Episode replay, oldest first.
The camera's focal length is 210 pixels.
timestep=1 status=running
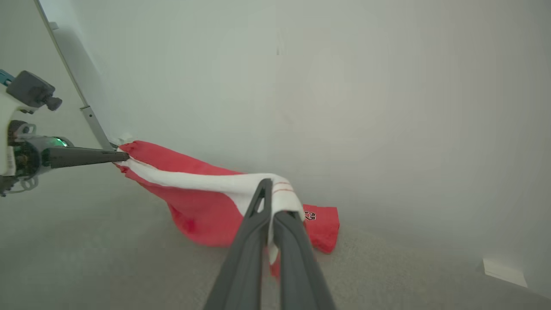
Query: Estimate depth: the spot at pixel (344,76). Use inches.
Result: Approximately 18.2 inches
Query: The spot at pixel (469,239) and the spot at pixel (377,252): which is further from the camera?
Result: The spot at pixel (469,239)
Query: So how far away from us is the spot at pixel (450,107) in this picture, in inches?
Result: Approximately 14.9 inches
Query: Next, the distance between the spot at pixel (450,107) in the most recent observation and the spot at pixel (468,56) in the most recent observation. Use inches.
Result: Approximately 3.3 inches
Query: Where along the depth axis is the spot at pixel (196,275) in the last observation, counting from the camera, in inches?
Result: Approximately 12.4 inches
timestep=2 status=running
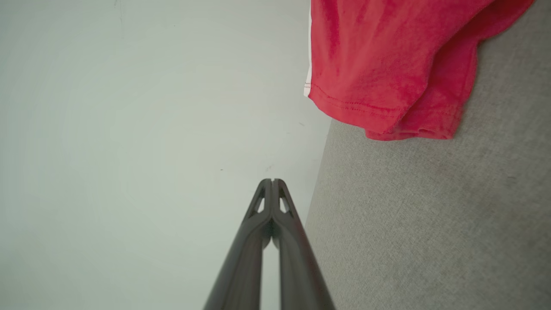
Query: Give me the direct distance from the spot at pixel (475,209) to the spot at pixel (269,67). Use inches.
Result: Approximately 22.1 inches
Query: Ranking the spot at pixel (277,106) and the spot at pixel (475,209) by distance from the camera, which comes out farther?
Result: The spot at pixel (277,106)
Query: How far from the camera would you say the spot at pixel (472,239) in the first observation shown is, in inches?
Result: Approximately 18.3 inches
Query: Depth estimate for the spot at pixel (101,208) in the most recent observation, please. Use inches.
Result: Approximately 30.3 inches
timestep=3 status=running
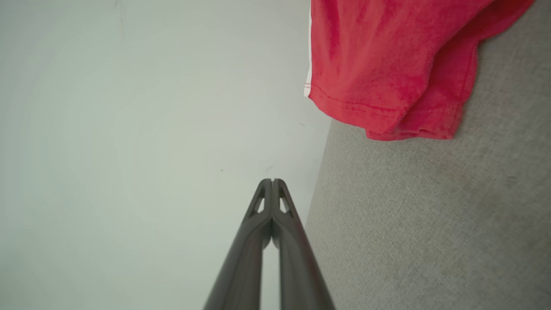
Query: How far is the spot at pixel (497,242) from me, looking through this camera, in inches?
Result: Approximately 4.4 inches
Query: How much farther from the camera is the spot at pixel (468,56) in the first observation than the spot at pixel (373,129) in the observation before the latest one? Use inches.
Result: 6.8 inches
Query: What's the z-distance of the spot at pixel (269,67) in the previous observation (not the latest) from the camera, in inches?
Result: Approximately 22.7 inches
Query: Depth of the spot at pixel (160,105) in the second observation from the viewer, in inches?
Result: Approximately 24.5 inches
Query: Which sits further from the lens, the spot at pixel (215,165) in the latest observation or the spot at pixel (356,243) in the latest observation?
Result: The spot at pixel (215,165) in the latest observation
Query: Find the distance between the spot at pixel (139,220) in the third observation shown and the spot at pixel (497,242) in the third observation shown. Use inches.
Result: Approximately 36.5 inches
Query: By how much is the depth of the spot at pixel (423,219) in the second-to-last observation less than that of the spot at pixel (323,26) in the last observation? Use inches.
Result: 1.1 inches
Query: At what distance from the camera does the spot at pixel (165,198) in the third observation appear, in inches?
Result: Approximately 29.7 inches
